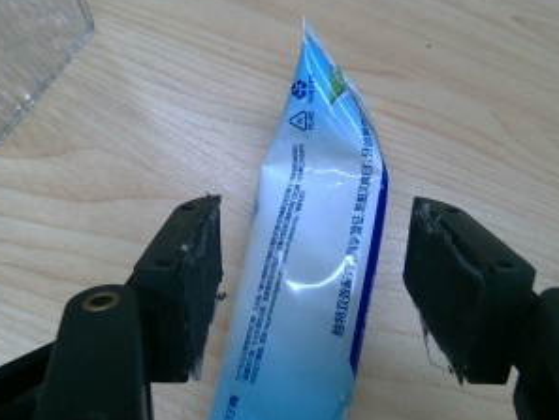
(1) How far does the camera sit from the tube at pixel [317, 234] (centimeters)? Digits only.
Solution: 13.0
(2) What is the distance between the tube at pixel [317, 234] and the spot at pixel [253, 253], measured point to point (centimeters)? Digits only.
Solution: 2.1
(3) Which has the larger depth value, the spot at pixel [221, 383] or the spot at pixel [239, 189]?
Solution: spot at pixel [239, 189]
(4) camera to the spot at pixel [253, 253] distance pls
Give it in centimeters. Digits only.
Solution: 13.1
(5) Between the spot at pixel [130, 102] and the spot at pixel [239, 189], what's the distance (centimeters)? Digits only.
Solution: 6.3
